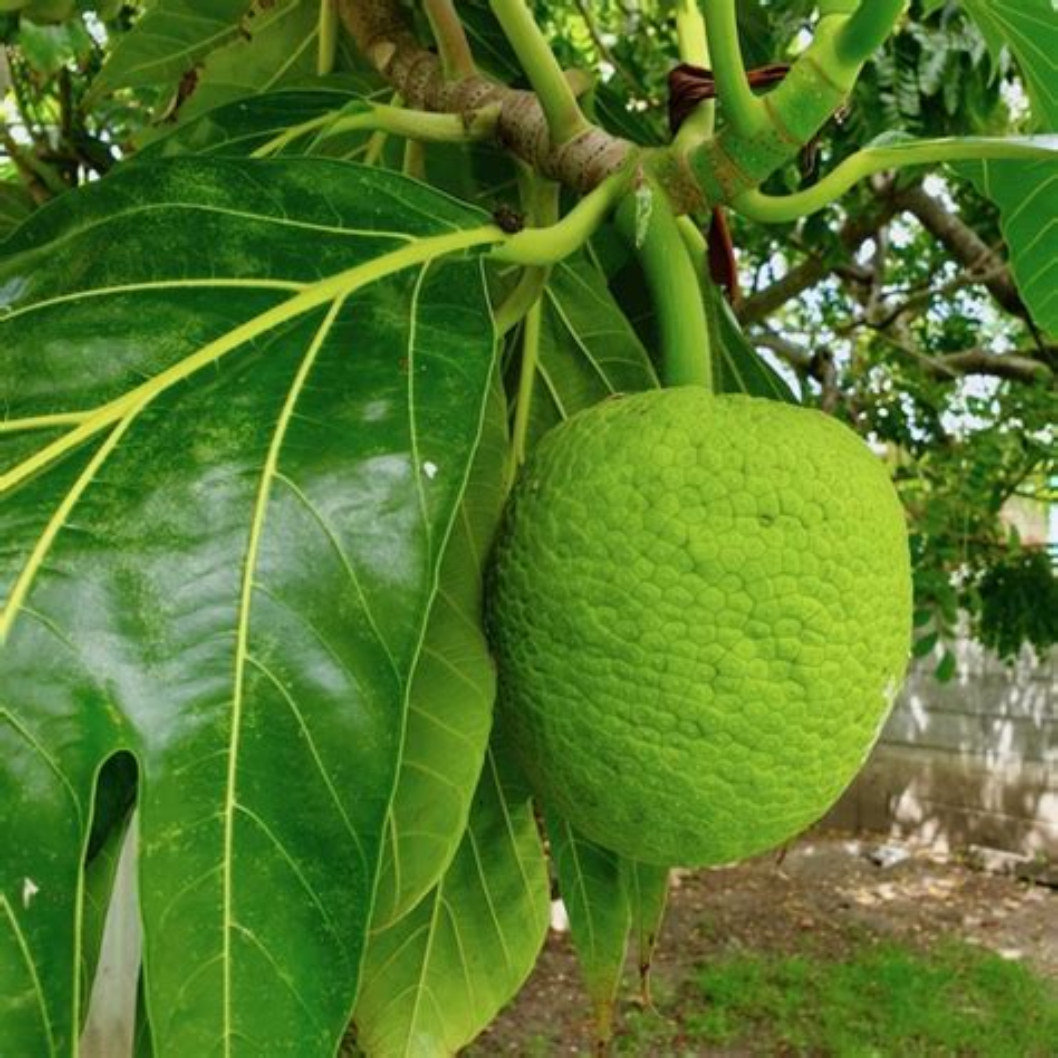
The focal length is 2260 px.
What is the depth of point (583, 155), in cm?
81.0
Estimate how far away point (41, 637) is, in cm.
65.0
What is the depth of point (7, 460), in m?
0.68
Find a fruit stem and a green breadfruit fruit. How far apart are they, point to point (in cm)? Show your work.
Fruit stem: at (670, 286), depth ≈ 82.8 cm
Green breadfruit fruit: at (699, 621), depth ≈ 75.1 cm
Offset in the image plane ≈ 12.0 cm
Depth offset = 82.8 - 75.1 = 7.7 cm
Straight-line distance = √(offset in the image plane² + depth offset²) = √(12.0² + 7.7²) = 14.3 cm
